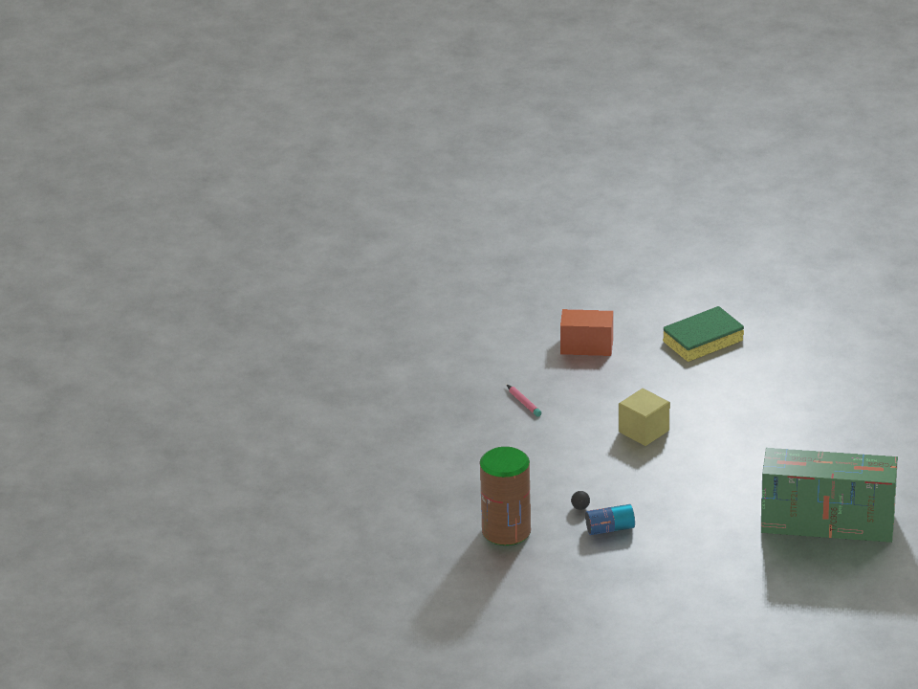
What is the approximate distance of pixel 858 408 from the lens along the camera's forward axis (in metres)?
4.872

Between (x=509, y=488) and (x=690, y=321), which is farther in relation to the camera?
(x=690, y=321)

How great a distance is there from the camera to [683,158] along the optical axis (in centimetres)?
543.5

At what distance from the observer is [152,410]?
4.916m

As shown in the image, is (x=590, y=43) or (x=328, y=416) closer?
(x=328, y=416)

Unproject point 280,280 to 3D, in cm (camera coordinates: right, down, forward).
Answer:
(-26.6, -9.5, 518.0)

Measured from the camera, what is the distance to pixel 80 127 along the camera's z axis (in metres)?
5.563

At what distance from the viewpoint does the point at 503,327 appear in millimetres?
5062

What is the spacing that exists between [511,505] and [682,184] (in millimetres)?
946

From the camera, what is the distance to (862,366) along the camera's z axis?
4.956 m

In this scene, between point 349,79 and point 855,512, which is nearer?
point 855,512

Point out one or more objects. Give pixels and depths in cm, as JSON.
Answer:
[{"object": "ball", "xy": [580, 500], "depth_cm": 467.9}, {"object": "pen", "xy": [524, 400], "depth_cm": 489.4}]

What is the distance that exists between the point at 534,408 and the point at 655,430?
0.181 metres

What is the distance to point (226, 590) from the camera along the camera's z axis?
15.003 feet

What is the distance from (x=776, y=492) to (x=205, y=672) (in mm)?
795

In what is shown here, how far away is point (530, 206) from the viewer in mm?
5332

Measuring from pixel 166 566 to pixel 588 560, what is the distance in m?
0.561

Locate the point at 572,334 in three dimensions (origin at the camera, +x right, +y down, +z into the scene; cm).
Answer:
(16.2, -1.4, 498.0)
